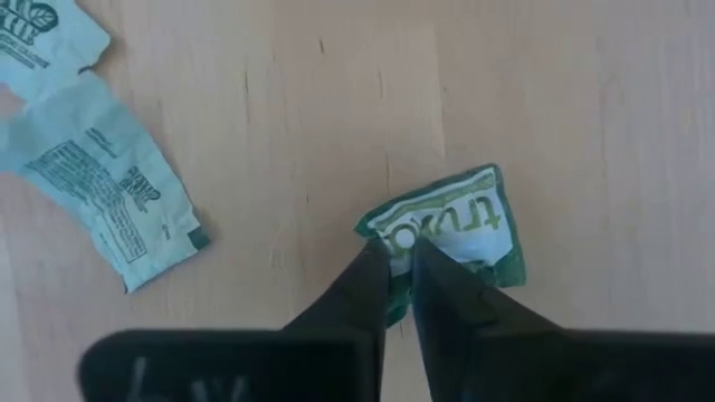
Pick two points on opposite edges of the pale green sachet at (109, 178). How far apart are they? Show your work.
Physical span ≈ 3.3 cm
Edge pixels: (72, 212), (152, 141)
Apparent span = √((152 - 72)² + (212 - 141)²) = 107 px
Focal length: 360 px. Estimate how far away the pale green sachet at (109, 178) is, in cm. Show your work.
Depth = focal length · physical span / apparent span = 360 · 3.3 / 107 = 11.1 cm
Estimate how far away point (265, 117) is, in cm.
10.9
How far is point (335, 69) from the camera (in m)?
0.108
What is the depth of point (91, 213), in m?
0.110
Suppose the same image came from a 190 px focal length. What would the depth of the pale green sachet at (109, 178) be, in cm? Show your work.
Depth = focal length · physical span / apparent span = 190 · 3.3 / 107 = 5.9 cm
